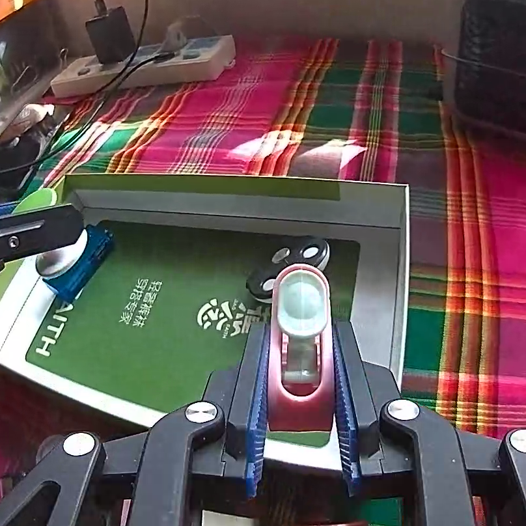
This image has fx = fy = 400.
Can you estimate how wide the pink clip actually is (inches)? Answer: Looks like 0.7 inches.
